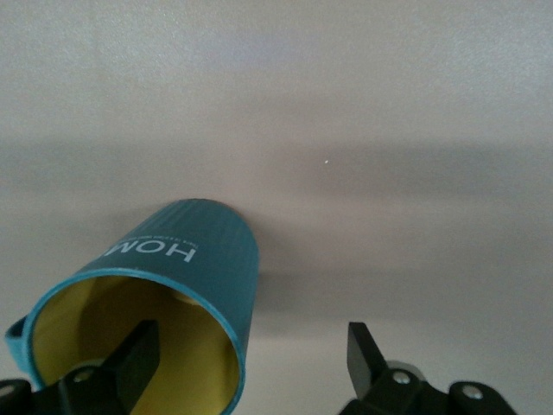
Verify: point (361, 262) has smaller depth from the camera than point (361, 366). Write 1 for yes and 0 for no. 0
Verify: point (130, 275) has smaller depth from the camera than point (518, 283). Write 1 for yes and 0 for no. 1
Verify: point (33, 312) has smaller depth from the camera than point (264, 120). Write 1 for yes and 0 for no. 1
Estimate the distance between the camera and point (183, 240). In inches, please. From the look of it, point (183, 240) is 5.7 in from the camera.
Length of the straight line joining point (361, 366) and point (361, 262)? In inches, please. The vector from point (361, 366) to point (361, 262) has a length of 3.8 in.
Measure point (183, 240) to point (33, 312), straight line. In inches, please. Point (183, 240) and point (33, 312) sit about 2.3 in from each other.
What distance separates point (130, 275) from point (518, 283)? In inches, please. The vector from point (130, 275) to point (518, 283) has a length of 9.0 in.
